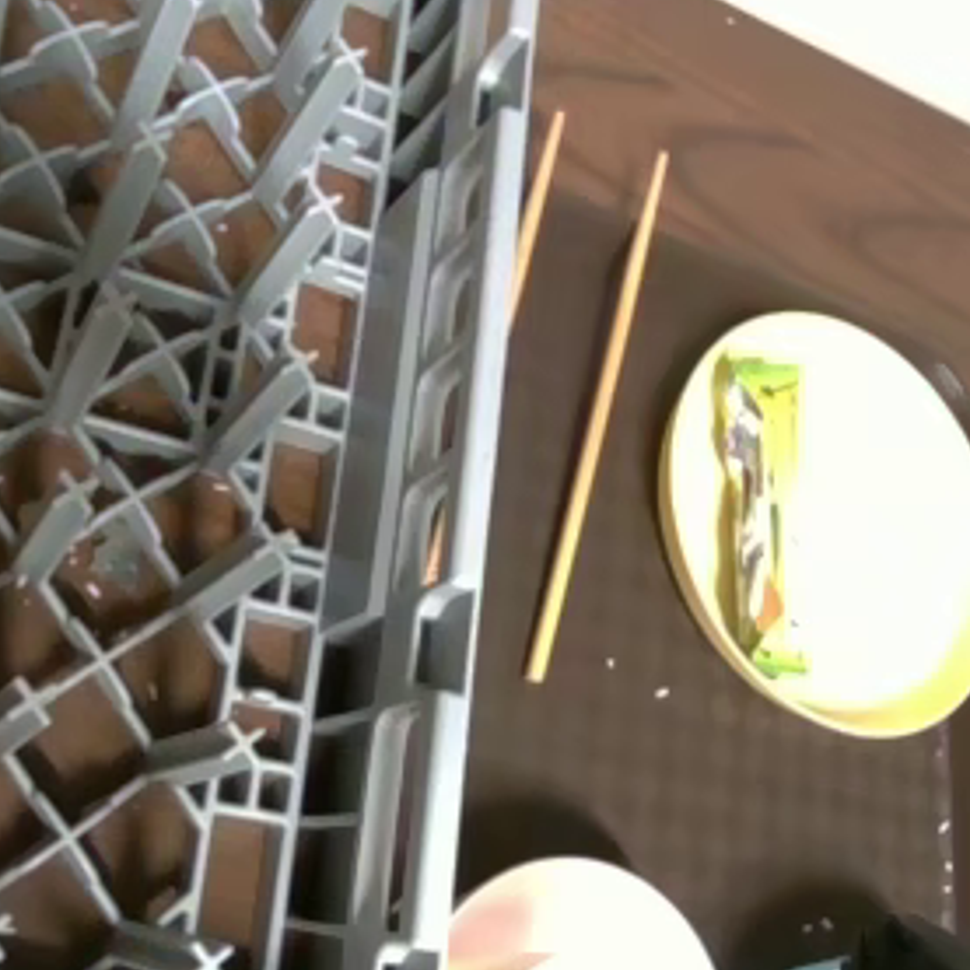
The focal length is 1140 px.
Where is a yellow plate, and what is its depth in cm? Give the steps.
Pixel: (894, 572)
Edges: (749, 325), (912, 731)
Apparent size = √((912 − 749)² + (731 − 325)²) = 437 px
Real size ≈ 18.3 cm
Distance = focal length × real size / apparent size = 1140 × 18.3 / 437 = 47.7 cm
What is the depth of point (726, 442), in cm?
46.7
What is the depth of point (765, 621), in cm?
45.4
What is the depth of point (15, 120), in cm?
38.5
